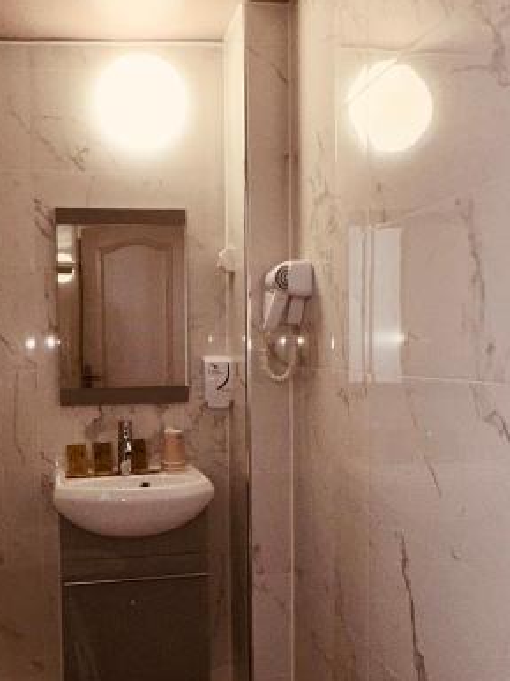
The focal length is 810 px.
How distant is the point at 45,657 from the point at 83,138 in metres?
1.85

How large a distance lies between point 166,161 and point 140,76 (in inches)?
12.1

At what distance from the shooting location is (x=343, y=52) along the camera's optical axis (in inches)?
85.0

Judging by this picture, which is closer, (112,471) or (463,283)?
(463,283)

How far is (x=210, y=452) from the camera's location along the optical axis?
2.90m

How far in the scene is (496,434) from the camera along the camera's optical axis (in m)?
1.40

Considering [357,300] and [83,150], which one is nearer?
[357,300]

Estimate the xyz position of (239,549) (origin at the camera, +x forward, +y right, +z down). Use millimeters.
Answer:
(2741, -57, 718)

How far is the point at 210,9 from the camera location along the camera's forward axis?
8.68 ft

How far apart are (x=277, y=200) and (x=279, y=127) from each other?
227mm

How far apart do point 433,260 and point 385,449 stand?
0.47m

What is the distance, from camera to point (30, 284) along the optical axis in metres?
2.77

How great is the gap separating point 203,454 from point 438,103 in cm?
162

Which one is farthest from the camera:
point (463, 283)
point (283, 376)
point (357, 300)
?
point (283, 376)

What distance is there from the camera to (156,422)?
9.36 ft

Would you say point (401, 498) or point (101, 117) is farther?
point (101, 117)

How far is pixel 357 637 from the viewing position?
2029mm

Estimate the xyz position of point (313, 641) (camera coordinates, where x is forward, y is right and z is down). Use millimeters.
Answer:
(2400, 171, 900)

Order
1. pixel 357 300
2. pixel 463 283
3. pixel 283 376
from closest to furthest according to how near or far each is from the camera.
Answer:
pixel 463 283 < pixel 357 300 < pixel 283 376

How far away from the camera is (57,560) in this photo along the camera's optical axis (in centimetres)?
277

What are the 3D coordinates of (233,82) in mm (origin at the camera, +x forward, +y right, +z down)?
(2763, -79, -860)

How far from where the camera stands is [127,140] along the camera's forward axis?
2.87 m

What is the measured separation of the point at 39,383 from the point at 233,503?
0.81 m
